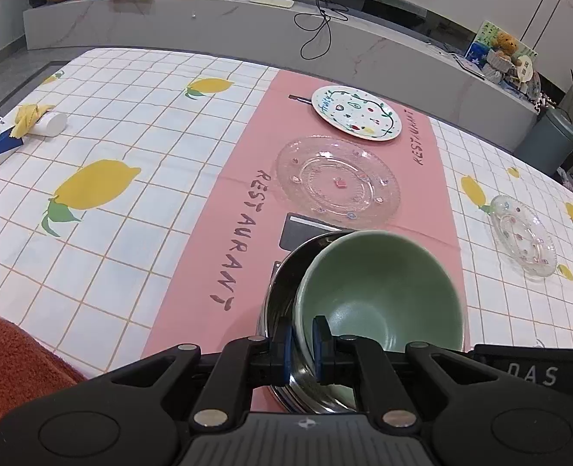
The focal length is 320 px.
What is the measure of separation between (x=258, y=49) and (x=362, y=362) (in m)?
1.506

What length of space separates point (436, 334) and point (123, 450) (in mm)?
163

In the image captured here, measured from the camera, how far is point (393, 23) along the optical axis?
1312mm

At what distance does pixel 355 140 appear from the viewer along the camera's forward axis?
16.29 inches

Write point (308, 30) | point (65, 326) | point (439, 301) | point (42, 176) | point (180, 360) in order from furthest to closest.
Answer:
point (308, 30)
point (42, 176)
point (65, 326)
point (439, 301)
point (180, 360)

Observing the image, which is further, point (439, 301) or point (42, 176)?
point (42, 176)

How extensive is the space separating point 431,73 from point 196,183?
136.6 cm

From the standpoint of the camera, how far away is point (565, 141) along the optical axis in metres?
1.037

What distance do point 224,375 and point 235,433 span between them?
2.5 cm

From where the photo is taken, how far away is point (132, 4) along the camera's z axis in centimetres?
113.0

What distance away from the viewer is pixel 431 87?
128.5 cm

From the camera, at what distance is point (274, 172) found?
0.344 m

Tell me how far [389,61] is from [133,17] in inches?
49.15

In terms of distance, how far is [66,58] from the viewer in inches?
48.05

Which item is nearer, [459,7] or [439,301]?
[439,301]

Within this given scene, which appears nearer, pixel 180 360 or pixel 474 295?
pixel 180 360

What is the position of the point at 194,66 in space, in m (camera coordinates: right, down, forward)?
(-0.155, -0.278, 0.470)

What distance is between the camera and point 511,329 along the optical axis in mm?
278

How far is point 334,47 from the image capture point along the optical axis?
4.084 feet

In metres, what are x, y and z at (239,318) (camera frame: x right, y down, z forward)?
(-0.037, 0.065, 0.239)

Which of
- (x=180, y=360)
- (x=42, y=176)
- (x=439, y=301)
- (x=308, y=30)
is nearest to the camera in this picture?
(x=180, y=360)

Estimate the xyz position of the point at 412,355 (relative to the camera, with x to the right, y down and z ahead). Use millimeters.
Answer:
(38, 38, 88)

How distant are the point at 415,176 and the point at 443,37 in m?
1.459
